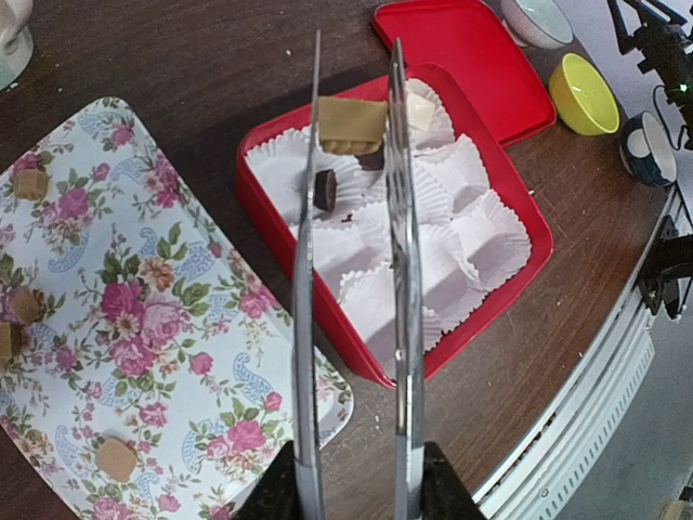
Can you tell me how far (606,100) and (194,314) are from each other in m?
0.53

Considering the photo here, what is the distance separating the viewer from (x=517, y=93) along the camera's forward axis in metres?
0.36

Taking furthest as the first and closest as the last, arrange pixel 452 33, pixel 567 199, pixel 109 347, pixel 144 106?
1. pixel 567 199
2. pixel 452 33
3. pixel 144 106
4. pixel 109 347

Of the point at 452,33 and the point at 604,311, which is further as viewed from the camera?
the point at 604,311

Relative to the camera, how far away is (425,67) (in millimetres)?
257

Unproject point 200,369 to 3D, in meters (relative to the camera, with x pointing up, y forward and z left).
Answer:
(-0.064, 0.219, 0.102)

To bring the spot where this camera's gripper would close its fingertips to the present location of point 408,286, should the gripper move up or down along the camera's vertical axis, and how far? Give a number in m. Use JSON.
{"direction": "up", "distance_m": 0.050}

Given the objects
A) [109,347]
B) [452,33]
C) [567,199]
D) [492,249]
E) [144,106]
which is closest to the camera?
[109,347]

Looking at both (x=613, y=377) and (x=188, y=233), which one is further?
(x=613, y=377)

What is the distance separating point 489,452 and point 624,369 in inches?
9.41

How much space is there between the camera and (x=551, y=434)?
1.035 feet

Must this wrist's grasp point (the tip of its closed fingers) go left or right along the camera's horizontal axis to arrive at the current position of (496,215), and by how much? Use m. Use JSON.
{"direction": "right", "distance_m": 0.119}

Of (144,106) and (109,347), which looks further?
(144,106)

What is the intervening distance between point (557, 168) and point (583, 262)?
0.11 meters

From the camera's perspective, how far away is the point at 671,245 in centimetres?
40.4

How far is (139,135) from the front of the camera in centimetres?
21.5

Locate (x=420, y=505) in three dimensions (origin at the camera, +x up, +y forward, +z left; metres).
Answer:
(-0.050, 0.066, -0.014)

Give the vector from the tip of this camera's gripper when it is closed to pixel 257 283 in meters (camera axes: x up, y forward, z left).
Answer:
(0.045, 0.135, 0.064)

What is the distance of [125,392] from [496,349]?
296mm

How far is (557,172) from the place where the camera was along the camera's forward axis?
367 mm

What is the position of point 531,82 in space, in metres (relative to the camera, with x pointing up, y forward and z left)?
(0.232, 0.375, -0.216)

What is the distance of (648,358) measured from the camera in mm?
394

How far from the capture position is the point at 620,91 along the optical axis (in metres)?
0.50

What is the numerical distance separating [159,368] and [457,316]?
0.699 feet

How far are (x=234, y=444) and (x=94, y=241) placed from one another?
0.17 metres

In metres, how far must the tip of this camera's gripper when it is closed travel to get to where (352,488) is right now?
0.19

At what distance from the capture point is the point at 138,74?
0.751ft
